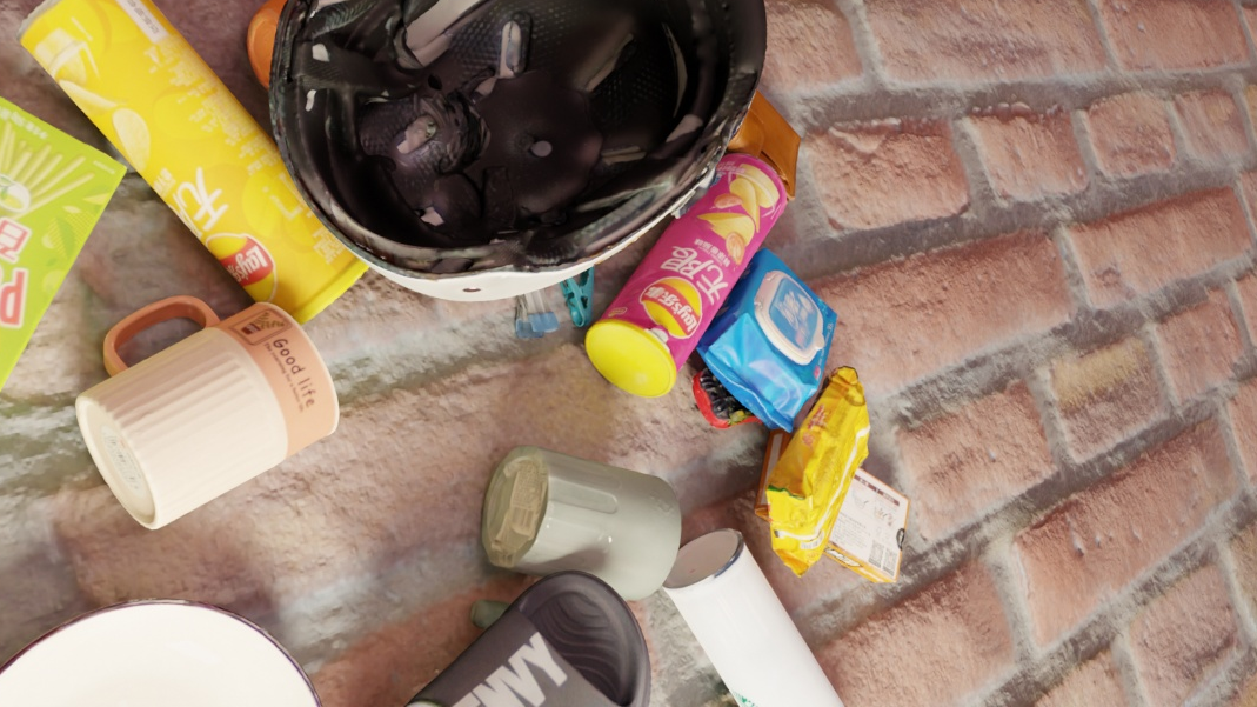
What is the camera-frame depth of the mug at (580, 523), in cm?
69.4
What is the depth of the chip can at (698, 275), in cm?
81.8
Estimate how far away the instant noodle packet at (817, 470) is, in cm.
80.8
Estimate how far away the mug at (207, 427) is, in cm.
57.3
